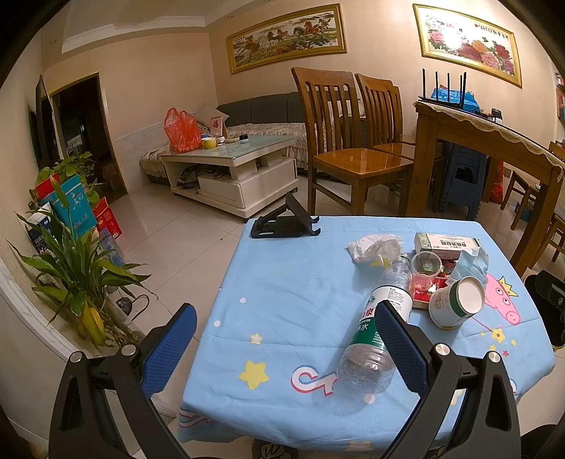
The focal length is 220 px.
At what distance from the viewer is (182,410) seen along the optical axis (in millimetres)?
204

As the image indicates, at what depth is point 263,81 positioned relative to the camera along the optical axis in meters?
2.27

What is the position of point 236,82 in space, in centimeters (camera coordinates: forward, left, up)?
(248.8, 67.8, 232.9)

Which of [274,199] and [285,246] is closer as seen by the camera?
[285,246]

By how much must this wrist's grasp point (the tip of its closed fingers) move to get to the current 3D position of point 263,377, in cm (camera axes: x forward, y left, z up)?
(10.4, 2.5, -13.7)

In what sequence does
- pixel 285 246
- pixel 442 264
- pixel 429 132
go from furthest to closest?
1. pixel 429 132
2. pixel 285 246
3. pixel 442 264

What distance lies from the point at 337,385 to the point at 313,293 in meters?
0.15

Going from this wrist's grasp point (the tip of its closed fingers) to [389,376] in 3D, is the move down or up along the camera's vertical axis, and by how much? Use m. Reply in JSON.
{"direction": "down", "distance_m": 0.114}

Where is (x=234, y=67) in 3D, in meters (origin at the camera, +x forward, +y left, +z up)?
(2.341, 0.705, 2.527)

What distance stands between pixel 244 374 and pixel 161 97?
11.247 ft

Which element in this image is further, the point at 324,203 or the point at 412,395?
the point at 324,203

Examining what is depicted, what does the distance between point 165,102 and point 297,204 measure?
317.5 cm

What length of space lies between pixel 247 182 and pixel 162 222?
852 mm

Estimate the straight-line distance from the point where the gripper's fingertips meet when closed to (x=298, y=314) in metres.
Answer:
0.19

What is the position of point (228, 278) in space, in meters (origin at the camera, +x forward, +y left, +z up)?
(0.387, 0.100, -0.067)

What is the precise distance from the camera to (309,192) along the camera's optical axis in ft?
4.00

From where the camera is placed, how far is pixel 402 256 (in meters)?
0.33

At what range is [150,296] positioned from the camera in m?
0.97

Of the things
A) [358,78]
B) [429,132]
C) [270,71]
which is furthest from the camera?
[270,71]

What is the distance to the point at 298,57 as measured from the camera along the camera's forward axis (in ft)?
5.99

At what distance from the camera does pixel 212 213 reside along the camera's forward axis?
5.250ft

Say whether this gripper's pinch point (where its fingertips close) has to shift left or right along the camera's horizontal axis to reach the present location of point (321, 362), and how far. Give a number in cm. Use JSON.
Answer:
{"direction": "right", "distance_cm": 4.9}

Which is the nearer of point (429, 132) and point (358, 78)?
point (429, 132)

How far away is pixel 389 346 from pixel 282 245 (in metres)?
0.36

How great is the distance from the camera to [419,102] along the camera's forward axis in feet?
1.99

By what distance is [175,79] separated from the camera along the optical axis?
2.23 meters

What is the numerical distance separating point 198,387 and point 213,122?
1937 mm
